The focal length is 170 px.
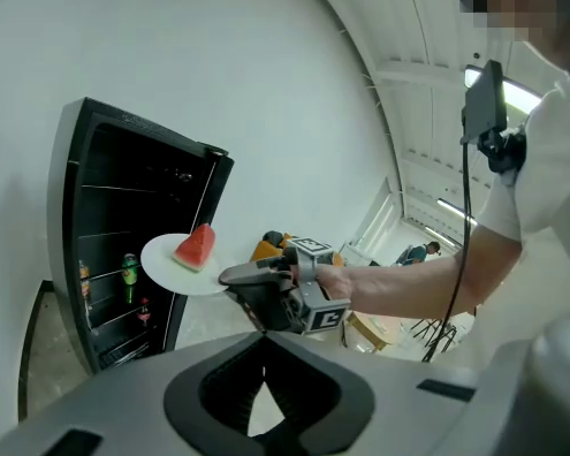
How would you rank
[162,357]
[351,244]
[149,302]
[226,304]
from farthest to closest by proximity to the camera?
[351,244] → [226,304] → [149,302] → [162,357]

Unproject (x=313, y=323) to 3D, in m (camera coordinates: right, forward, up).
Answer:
(0.041, 0.211, -0.126)

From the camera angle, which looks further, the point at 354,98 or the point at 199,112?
the point at 354,98

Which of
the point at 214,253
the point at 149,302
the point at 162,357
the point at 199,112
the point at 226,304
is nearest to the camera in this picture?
the point at 162,357

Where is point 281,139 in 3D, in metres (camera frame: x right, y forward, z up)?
(-0.018, 1.340, 0.709)

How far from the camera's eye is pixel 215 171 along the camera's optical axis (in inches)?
19.12

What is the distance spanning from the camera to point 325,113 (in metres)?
1.494

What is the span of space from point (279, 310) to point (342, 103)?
2002 millimetres

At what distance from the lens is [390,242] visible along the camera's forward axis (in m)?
5.843

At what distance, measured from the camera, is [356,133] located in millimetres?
1927

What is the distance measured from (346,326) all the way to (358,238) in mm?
2604

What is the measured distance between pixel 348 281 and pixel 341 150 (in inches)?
78.21

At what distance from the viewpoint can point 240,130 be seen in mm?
1090

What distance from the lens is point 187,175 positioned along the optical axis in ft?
1.582

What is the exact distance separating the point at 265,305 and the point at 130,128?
0.413m

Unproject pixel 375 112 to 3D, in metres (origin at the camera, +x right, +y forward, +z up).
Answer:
(1.203, 1.991, 1.525)

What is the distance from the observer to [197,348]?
69 millimetres

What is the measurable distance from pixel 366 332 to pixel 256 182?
5.154ft

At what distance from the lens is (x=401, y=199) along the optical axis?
182.09 inches

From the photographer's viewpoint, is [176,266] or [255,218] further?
[255,218]

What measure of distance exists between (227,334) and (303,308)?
118.6 cm

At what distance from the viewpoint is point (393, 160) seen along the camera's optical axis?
3061mm

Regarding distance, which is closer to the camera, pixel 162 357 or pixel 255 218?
pixel 162 357
